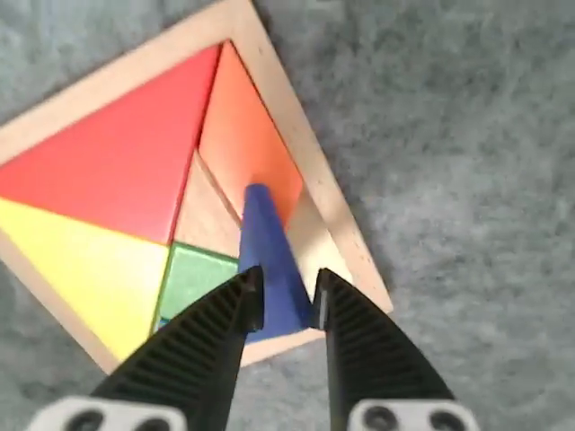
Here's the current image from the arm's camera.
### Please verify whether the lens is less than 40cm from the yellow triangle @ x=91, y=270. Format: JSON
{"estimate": true}

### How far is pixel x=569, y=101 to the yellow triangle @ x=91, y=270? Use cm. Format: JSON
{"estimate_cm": 19.1}

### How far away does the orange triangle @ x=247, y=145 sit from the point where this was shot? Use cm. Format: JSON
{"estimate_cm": 14.6}

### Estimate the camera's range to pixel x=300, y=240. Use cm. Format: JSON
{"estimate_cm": 16.3}

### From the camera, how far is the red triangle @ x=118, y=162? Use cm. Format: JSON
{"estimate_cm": 15.0}

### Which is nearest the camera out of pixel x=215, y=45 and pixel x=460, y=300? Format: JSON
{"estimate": "pixel x=215, y=45"}

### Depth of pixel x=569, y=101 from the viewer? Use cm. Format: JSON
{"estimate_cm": 13.8}

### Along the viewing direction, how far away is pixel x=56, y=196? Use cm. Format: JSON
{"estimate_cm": 15.7}

